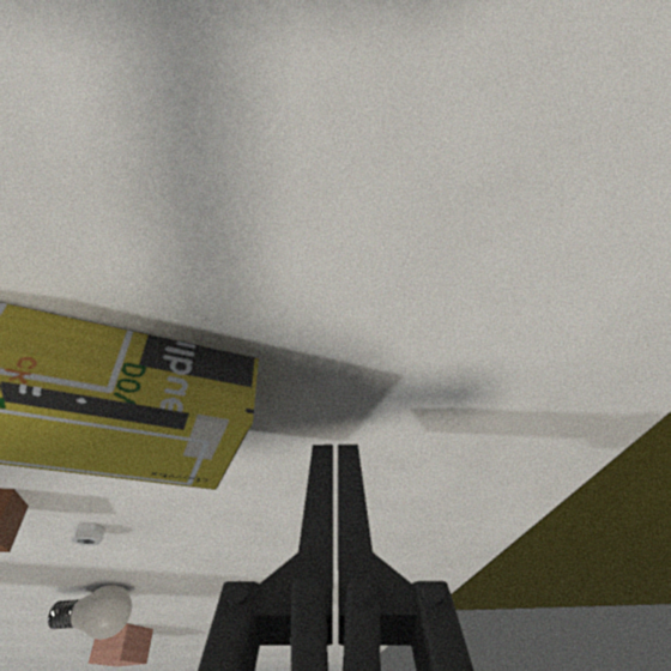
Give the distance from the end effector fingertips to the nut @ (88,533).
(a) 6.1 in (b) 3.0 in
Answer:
(a)
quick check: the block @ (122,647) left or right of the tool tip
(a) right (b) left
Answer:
(b)
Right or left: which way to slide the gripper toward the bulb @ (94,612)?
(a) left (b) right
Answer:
(a)
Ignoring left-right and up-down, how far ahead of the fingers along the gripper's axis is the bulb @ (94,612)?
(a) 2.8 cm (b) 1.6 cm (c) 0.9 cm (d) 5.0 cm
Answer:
(d)
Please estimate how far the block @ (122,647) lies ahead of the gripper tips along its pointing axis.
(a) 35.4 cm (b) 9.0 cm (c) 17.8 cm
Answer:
(b)
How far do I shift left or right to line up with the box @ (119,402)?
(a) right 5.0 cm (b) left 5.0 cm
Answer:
(b)
